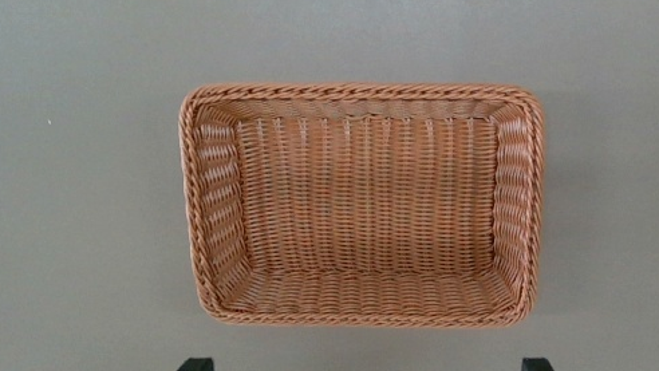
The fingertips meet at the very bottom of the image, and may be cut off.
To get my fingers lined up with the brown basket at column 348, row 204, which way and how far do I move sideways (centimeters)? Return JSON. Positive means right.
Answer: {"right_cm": -4.7}
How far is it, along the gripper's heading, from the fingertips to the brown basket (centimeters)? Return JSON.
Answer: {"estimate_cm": 39.2}
